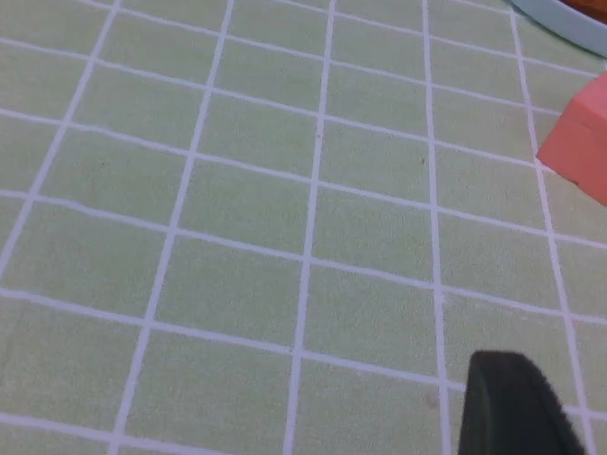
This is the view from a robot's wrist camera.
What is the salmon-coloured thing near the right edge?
A block
In this picture, how far from the camera is the salmon cube at x=603, y=136? Reply in plain English.
Looking through the camera, the salmon cube at x=603, y=136 is about 12.3 inches away.
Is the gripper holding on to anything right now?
No, nothing visible
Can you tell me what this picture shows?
A green surface with a grid of pale lilac lines, with a pinkish-red block and part of a pale blue dish holding something orange-brown at the right, and a dark gripper finger at the bottom.
